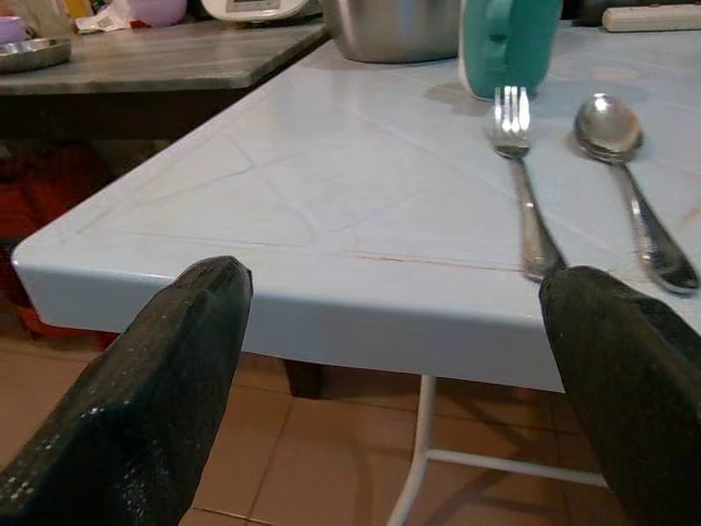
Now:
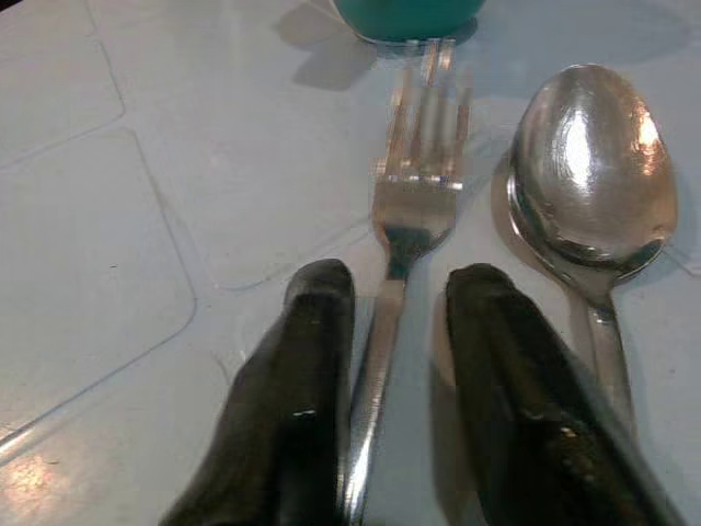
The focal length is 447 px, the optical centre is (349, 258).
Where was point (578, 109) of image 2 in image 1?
[601, 106]
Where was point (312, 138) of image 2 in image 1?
[474, 131]
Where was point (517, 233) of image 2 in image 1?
[581, 152]
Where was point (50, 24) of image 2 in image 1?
[291, 98]
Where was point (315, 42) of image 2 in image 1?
[453, 101]
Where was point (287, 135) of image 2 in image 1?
[461, 131]
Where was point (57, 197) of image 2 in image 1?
[365, 151]
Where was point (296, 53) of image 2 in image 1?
[445, 105]
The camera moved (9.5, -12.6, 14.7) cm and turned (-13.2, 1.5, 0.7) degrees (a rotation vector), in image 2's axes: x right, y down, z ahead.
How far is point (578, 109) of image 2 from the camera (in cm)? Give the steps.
Match in image 1: (601, 106)
Lens distortion: small
With the camera's turn undone = (601, 106) rotated by (13.2, -1.5, -0.7) degrees = (611, -21)
Shift in y = -21 - 109 = -130 px
Pixels from centre = -21 - 258 = -279 px
Depth = (focal length * move down - pixels from centre * move ahead) / shift = (447 * (-12.6) - (-279) * 14.7) / (-130) = (-5632.2 - (-4101.3)) / (-130) = -1530.9 / (-130) = 11.8 cm
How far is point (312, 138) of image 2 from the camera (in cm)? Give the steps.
Match in image 1: (474, 131)
Lens distortion: small
With the camera's turn undone = (474, 131) rotated by (13.2, -1.5, -0.7) degrees = (471, 9)
Shift in x = 471 - 312 = 159 px
Pixels from centre = 471 - 349 = 122 px
Depth = (focal length * move right - pixels from centre * move ahead) / shift = (447 * 9.5 - 122 * 14.7) / 159 = (4246.5 - 1793.4) / 159 = 2453.1 / 159 = 15.4 cm
